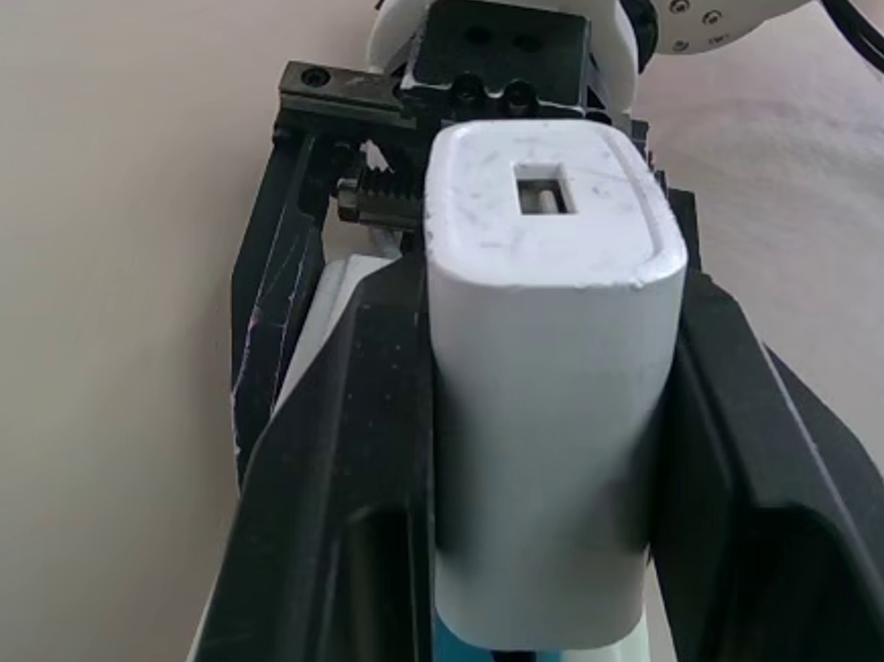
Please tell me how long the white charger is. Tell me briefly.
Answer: Lengthwise, the white charger comes in at around 5.4 centimeters.
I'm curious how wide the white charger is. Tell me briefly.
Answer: The span of the white charger from edge to edge is 2.0 centimeters.
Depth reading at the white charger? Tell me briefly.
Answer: In this image, the depth of the white charger is roughly 6.7 centimeters.
